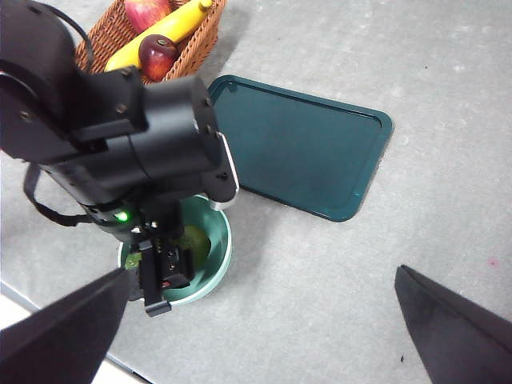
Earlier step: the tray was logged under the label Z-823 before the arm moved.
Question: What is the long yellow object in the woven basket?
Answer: A banana

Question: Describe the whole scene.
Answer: A black robot arm with a small green light reaches into a pale teal bowl holding something green on a grey surface. A flat, dark green tray lies beside it, and a brown woven basket of fruit is at the top left. Two dark gripper fingers come in from the bottom corners.

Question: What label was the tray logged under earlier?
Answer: Z-823

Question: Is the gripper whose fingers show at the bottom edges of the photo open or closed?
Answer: Open

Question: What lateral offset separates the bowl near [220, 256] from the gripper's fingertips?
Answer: Left: 0.045m

